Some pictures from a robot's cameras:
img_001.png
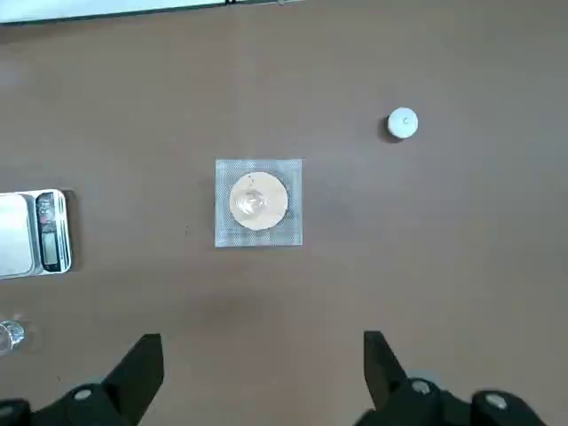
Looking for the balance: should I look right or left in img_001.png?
left
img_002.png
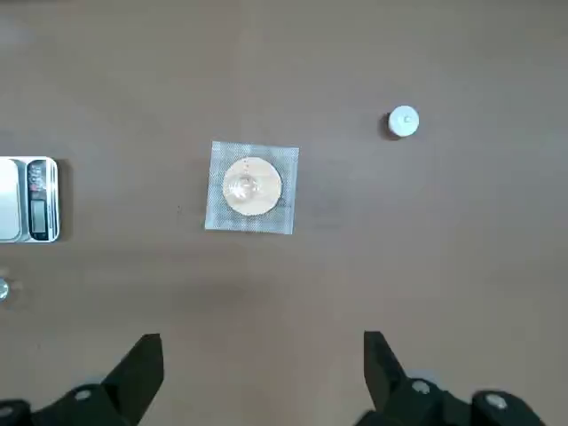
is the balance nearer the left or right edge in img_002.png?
left
